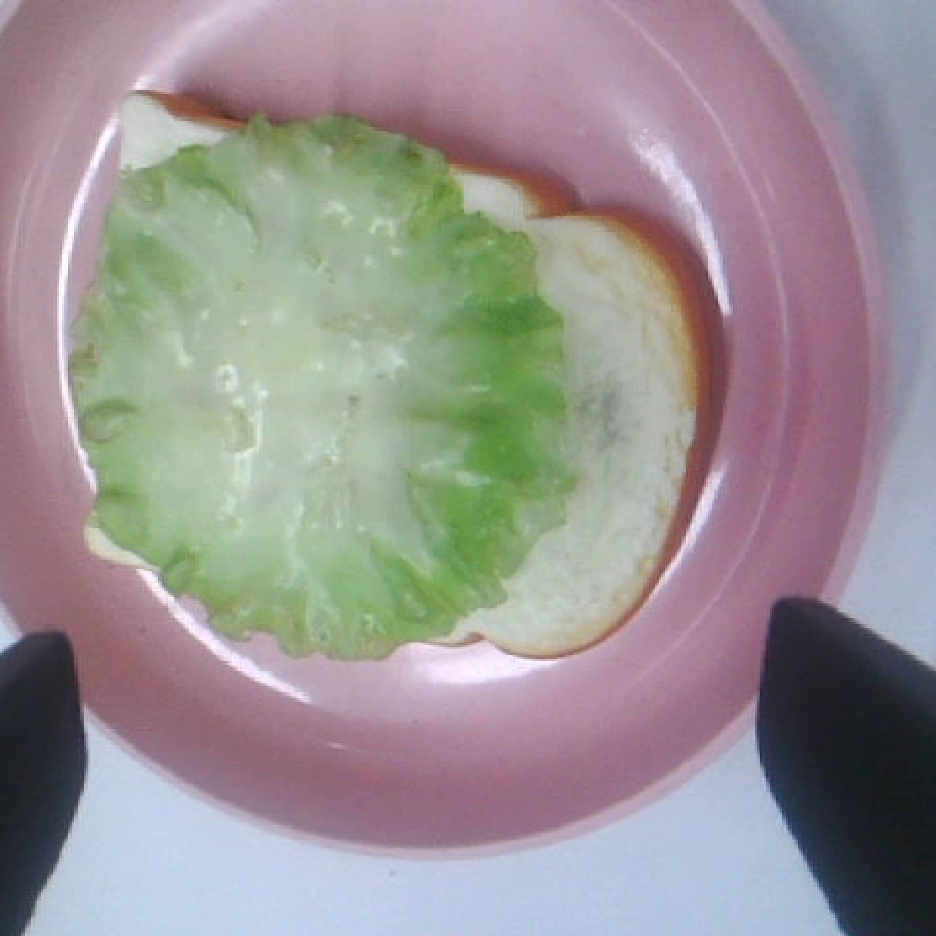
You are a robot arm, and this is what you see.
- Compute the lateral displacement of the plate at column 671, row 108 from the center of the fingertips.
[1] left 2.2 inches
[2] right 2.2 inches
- 2
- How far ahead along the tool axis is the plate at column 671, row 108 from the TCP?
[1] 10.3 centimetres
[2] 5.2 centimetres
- 1
